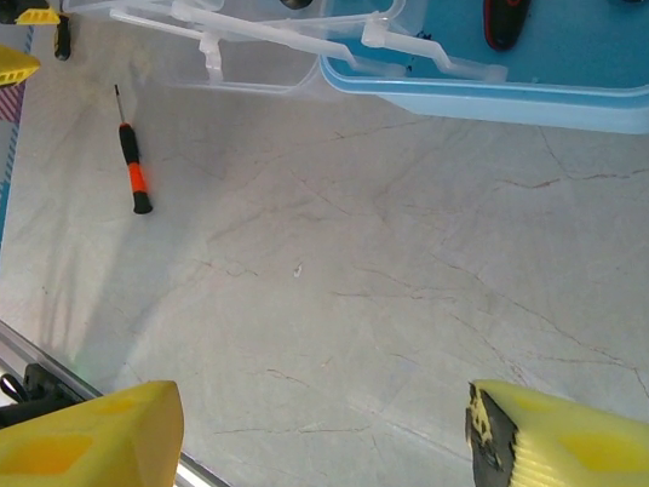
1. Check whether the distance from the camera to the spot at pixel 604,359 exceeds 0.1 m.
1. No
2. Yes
2
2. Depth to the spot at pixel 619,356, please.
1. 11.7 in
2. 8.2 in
2
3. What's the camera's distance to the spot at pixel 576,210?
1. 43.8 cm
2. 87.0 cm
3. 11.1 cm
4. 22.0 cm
4
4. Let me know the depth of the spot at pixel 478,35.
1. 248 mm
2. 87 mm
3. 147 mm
1
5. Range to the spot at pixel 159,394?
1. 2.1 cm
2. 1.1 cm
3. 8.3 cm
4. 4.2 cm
3
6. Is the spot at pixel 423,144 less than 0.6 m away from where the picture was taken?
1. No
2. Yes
2
